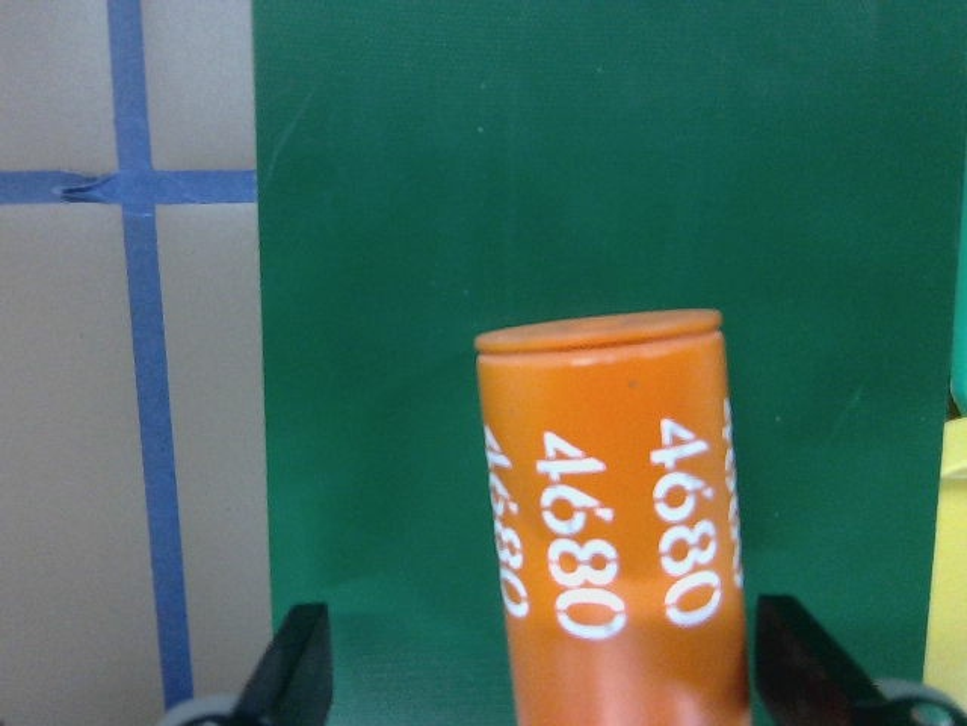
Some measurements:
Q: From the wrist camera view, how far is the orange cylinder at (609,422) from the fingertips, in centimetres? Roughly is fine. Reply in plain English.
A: Approximately 6 centimeters.
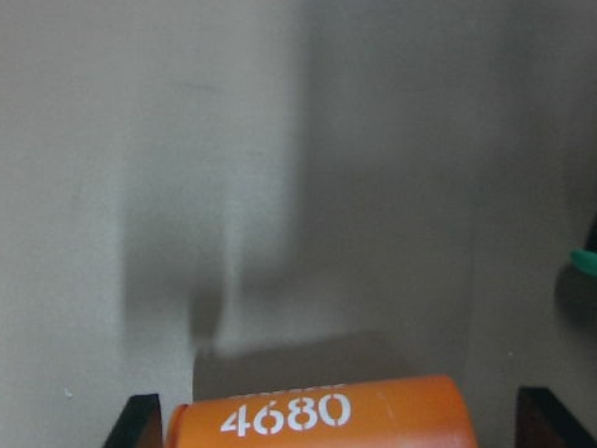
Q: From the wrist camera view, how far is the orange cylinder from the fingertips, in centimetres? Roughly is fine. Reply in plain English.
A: Approximately 2 centimeters.
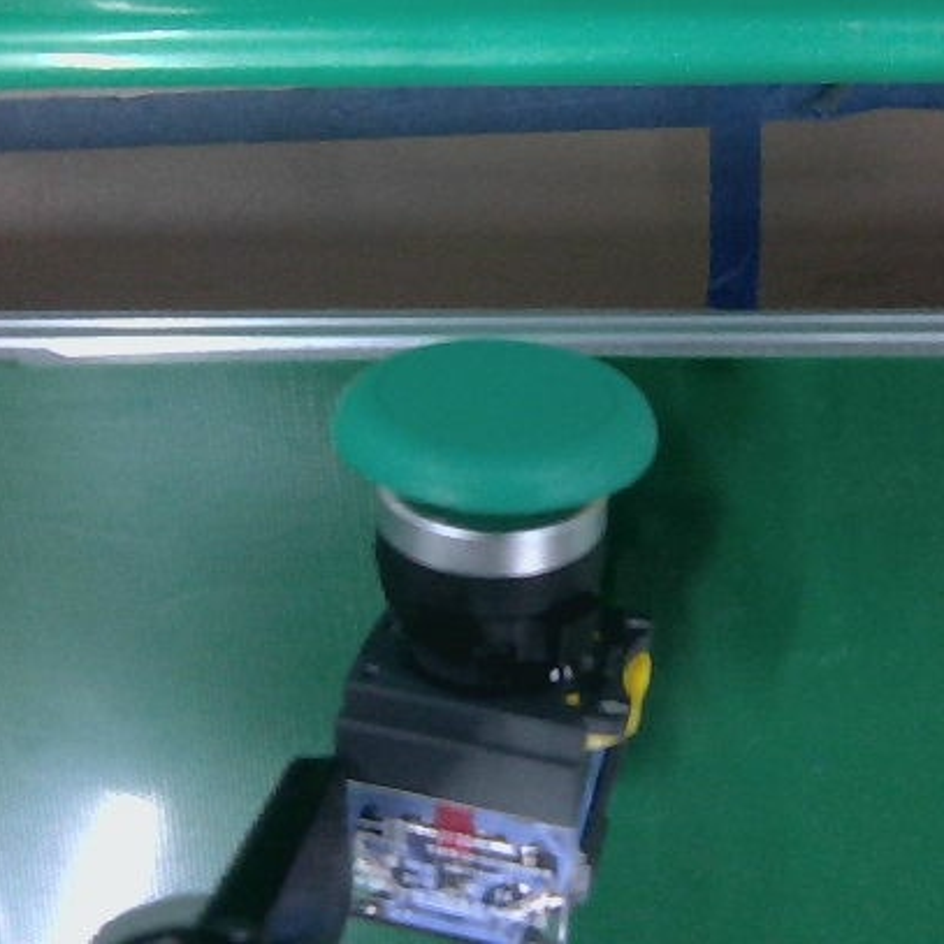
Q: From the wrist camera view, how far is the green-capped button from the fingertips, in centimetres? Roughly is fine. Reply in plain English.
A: Approximately 7 centimeters.
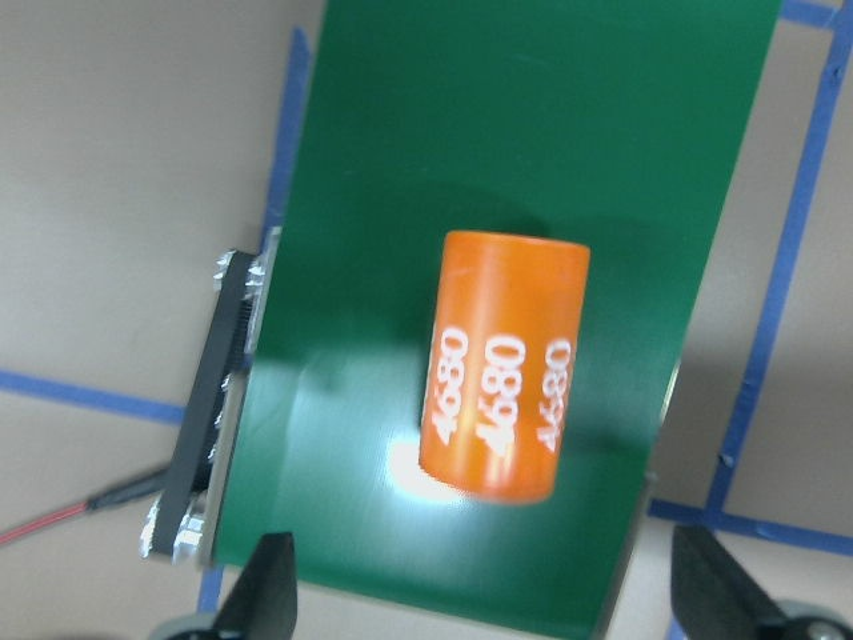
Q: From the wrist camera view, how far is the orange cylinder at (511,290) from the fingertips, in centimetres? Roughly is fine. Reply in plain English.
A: Approximately 7 centimeters.
